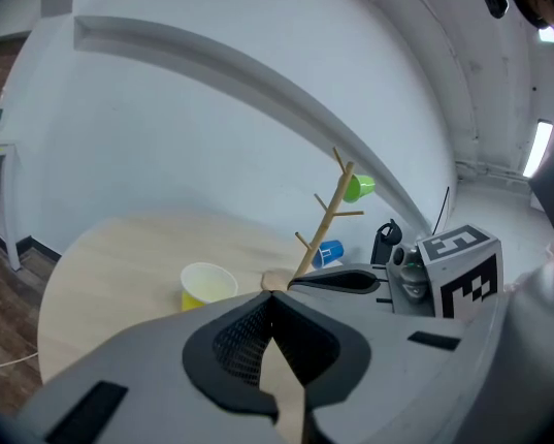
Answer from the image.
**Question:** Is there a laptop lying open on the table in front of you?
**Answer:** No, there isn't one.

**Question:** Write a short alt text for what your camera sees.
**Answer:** A gripper reaches over a round table with colourful cups and a wooden peg stand against a white wall.

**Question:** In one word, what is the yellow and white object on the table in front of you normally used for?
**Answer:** Drinking

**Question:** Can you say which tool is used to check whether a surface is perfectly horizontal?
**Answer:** A spirit level

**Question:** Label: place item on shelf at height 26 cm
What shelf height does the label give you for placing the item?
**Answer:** 26 cm

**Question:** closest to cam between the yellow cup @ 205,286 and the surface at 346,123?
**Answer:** yellow cup @ 205,286

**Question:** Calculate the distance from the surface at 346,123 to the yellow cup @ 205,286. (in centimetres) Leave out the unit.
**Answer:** 100.9

